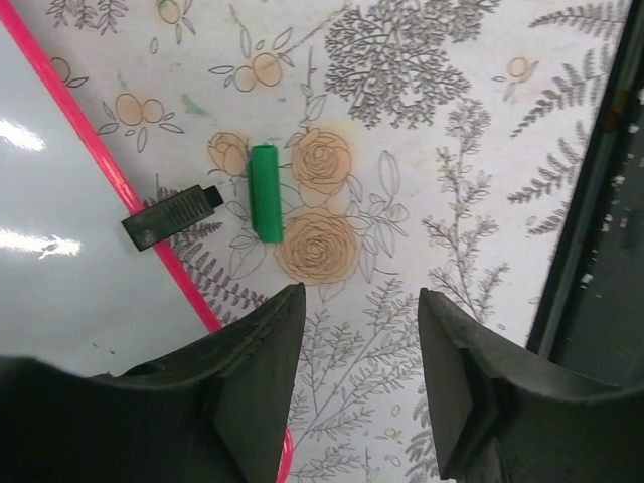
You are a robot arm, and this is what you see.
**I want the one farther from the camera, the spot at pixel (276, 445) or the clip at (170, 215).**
The clip at (170, 215), I'd say.

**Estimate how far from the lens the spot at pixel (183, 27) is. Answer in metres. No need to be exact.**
That's 0.18 metres.

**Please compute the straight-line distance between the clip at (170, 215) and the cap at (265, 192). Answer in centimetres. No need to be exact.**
Just about 4 centimetres.

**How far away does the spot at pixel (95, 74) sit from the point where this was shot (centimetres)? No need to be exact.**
Approximately 19 centimetres.

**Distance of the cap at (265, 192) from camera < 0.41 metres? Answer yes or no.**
yes

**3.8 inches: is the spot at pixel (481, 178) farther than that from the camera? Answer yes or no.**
yes

